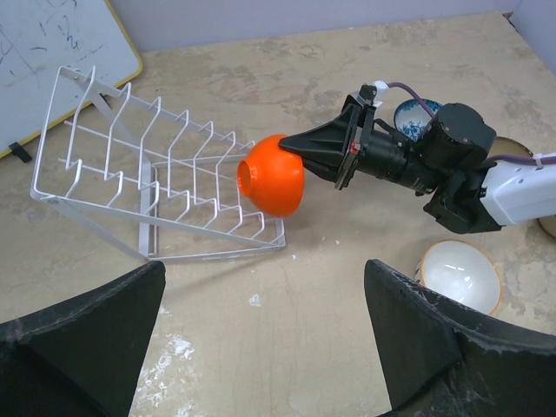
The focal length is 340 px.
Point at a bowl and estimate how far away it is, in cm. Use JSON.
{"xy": [272, 175], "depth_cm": 39.9}
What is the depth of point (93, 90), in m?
0.375
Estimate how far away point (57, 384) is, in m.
0.079
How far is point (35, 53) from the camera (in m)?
0.492
